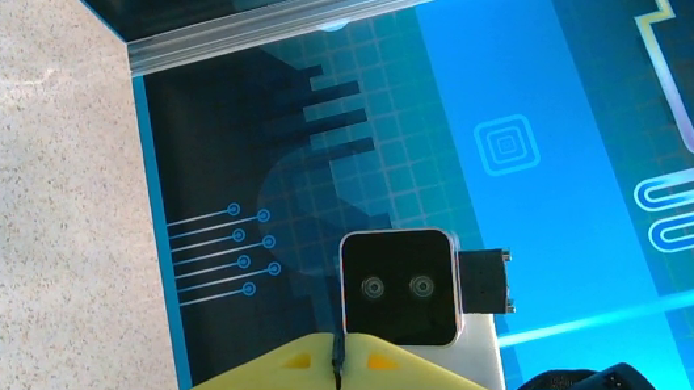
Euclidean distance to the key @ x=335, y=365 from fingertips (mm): 18
